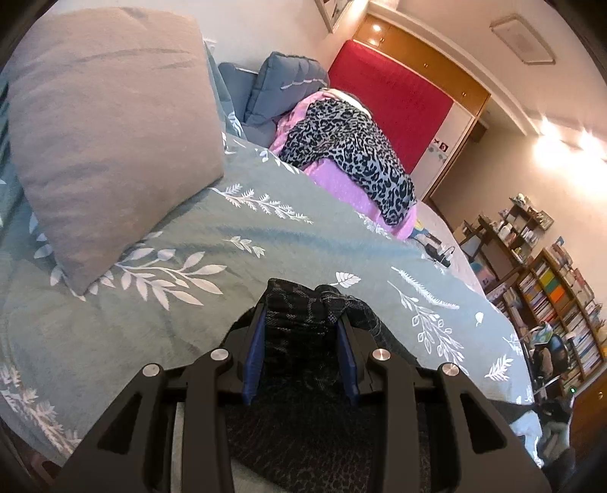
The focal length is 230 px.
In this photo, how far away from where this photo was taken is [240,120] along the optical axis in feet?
3.443

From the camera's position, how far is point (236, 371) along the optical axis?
0.226 ft

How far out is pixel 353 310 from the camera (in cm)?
11.5

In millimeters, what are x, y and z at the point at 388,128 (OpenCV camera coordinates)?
(1260, -1739, 2853)

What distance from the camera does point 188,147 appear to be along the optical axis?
1.110 ft

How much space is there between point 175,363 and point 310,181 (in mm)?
611

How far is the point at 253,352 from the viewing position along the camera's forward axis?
0.255 ft

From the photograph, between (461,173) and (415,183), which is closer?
(415,183)

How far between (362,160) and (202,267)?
886mm

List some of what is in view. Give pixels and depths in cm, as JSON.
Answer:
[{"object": "green leaf-print bedspread", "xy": [235, 235], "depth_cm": 41.0}, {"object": "dark leopard-print pants", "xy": [300, 322], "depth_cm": 10.9}]

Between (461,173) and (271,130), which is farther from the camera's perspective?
(461,173)

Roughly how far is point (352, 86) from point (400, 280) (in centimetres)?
321.8

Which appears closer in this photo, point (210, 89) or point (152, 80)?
point (152, 80)

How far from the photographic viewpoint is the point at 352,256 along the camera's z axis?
0.556 metres

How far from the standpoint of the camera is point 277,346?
4.16 inches

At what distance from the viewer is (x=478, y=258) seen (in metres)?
2.902

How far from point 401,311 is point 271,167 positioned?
521 millimetres

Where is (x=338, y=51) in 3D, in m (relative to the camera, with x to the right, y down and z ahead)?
(0.547, -2.847, 2.418)
